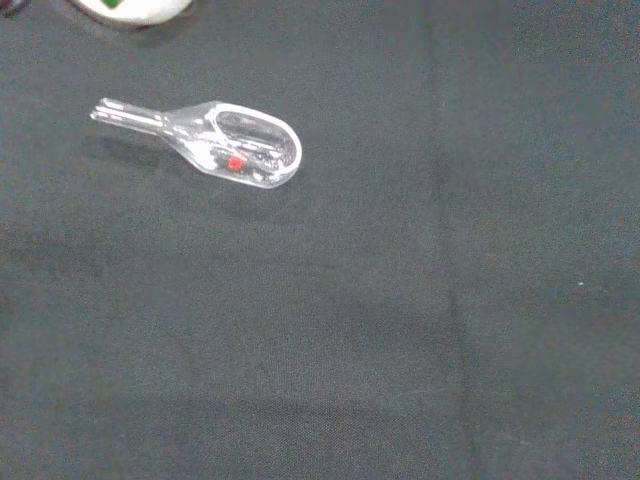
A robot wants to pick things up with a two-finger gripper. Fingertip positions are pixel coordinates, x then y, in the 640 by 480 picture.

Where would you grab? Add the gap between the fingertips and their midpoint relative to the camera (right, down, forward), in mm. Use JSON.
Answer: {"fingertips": [[186, 185], [233, 97]], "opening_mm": 64, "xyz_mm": [-57, -52, 313]}

